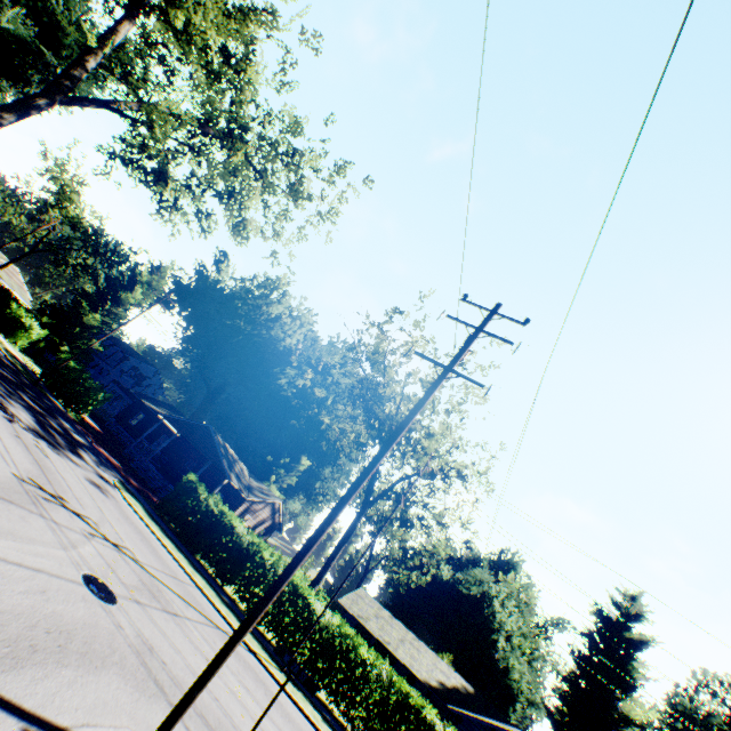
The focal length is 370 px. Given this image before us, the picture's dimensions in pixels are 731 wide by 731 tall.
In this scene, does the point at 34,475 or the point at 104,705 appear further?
the point at 34,475

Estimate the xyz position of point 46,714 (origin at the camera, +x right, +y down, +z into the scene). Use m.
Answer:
(-4.43, 4.84, 5.07)

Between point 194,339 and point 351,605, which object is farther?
point 194,339

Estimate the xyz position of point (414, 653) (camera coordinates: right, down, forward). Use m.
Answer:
(3.99, 23.68, 30.02)

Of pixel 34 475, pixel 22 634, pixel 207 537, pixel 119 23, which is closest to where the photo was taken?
pixel 22 634

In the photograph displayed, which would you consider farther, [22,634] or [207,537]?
[207,537]

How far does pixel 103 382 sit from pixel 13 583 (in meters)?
61.4

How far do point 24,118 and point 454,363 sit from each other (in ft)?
50.3

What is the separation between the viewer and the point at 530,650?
62.1 meters

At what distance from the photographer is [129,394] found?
44.1 metres

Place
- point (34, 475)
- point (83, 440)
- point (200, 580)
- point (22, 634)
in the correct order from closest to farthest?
point (22, 634), point (34, 475), point (200, 580), point (83, 440)

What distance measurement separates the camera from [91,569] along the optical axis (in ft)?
31.8

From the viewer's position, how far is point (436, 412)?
3356 centimetres

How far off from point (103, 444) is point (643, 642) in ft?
178

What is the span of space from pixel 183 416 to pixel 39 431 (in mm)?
30889

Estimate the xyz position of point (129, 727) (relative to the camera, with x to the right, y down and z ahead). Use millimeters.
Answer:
(-3922, 6012, 6078)

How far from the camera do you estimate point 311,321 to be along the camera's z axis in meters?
62.6

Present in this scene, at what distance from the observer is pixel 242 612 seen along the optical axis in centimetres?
1861

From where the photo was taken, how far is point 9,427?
1414 cm

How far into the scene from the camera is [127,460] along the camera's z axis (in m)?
32.1

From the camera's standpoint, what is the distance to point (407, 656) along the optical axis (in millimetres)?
28891

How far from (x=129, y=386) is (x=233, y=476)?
41.1 metres

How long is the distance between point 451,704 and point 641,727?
77.3 ft
